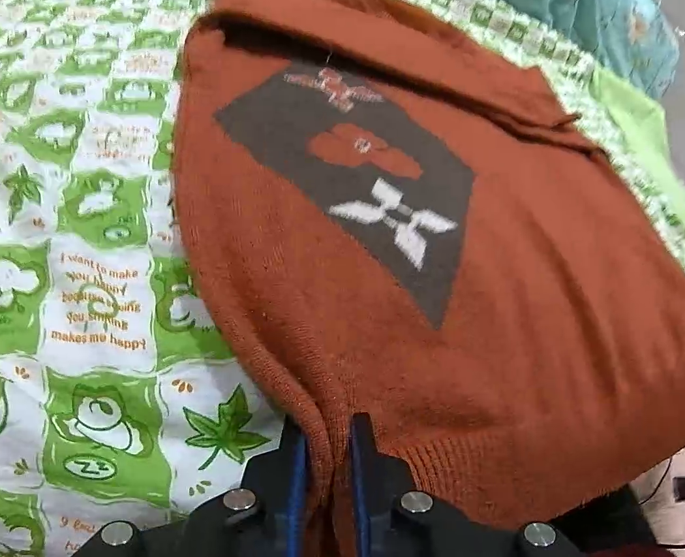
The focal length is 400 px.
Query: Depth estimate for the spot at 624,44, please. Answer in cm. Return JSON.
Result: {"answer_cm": 66}
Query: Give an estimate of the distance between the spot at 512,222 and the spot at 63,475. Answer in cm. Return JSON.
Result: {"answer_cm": 27}
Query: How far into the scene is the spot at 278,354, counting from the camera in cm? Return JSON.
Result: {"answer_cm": 12}
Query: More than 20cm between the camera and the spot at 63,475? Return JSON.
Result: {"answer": false}
